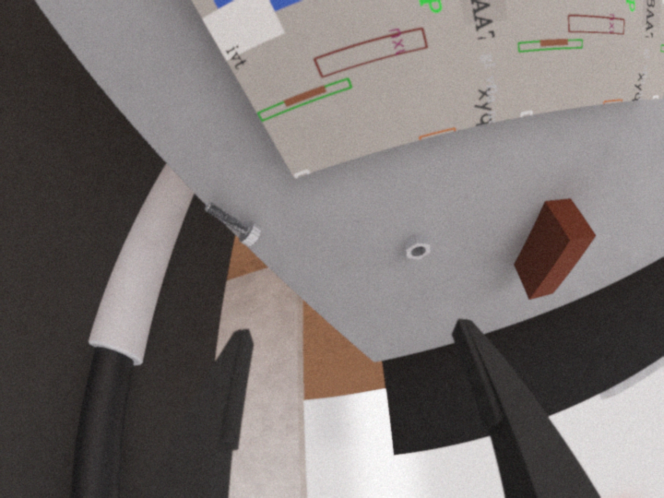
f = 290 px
The nut located at x=416, y=242 lies at roughly 7.2 inches from the camera.
Measured from the camera, the block located at x=552, y=247 is 6.5 inches away.
The camera is separated from the bolt located at x=245, y=231 by 6.5 inches.
From the camera's viewpoint, the closer of the point at x=249, y=112 and the point at x=387, y=269 is the point at x=249, y=112.
The picture puts the point at x=296, y=390 at a depth of 40.8 inches.
From where the picture was taken, the point at x=138, y=392 is about 13.6 inches away.
Between the point at x=334, y=346 and the point at x=441, y=8, the lens is nearest to the point at x=441, y=8.
